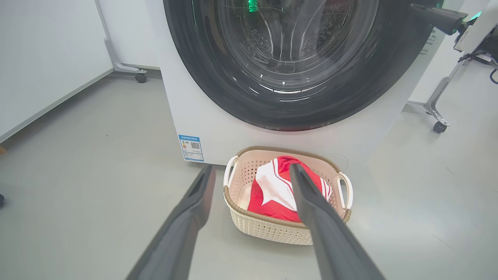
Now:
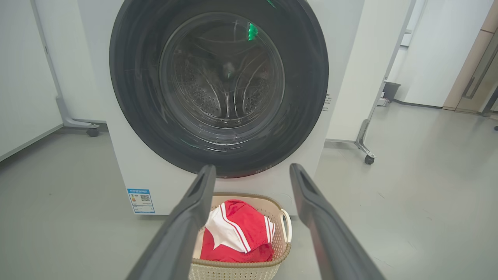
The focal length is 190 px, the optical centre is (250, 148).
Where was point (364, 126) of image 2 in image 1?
[442, 85]
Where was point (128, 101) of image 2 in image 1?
[179, 35]
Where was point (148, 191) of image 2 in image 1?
[198, 139]
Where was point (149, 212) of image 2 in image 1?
[198, 159]
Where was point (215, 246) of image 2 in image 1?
[265, 201]
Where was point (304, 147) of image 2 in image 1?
[380, 102]
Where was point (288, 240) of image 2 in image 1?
[348, 206]
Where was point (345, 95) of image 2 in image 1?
hidden
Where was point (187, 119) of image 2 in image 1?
[242, 60]
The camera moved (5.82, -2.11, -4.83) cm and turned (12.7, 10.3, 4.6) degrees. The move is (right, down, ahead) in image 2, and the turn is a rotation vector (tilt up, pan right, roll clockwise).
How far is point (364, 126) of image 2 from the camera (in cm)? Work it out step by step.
Same point in image 1: (442, 85)
Lens distortion: too large to triangulate
Estimated depth ~ 113.4 cm
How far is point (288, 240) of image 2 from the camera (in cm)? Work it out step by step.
Same point in image 1: (348, 206)
Lens distortion: small
With the camera's turn undone = (348, 206) rotated by (-12.7, -10.3, -4.6) degrees = (321, 242)
Disparity in x = 321 - 288 = 33 px
Pixels from centre = 321 - 250 = 71 px
Depth = (focal length * move right - pixels from centre * move ahead) / disparity = (190 * 5.82 - 71 * (-4.83)) / 33 = (1105.8 - (-342.93)) / 33 = 1448.73 / 33 = 43.9 cm
